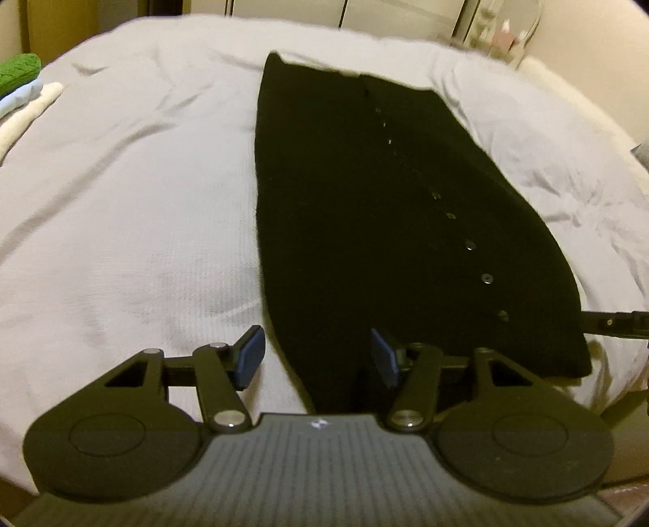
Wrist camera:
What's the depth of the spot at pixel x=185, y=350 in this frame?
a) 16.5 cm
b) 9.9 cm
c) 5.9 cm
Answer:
a
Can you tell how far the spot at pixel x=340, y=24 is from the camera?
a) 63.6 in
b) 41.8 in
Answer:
a
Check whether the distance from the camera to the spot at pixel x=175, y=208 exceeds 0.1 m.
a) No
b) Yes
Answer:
b
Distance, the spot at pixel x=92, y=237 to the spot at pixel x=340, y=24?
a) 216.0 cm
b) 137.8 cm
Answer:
a
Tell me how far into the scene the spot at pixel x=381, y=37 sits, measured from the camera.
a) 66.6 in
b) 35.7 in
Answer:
a
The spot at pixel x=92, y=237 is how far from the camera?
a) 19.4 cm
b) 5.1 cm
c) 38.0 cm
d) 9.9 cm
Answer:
a
